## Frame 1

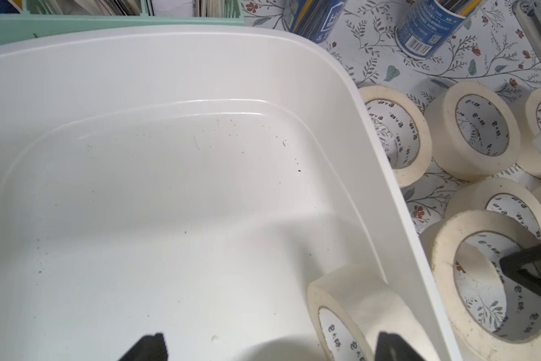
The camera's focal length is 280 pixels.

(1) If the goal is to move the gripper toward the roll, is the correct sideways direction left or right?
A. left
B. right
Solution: B. right
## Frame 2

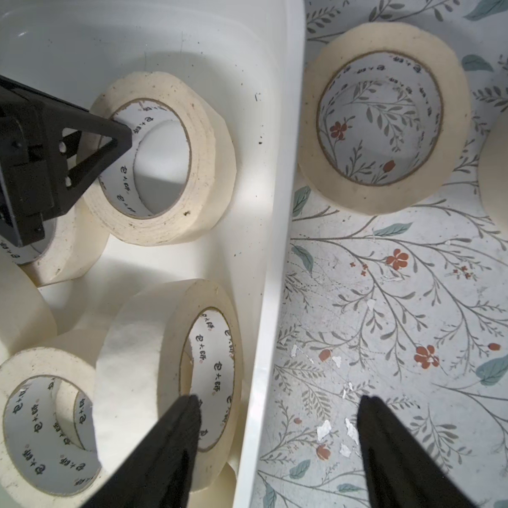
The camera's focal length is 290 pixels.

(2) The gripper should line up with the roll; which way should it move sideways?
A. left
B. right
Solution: A. left
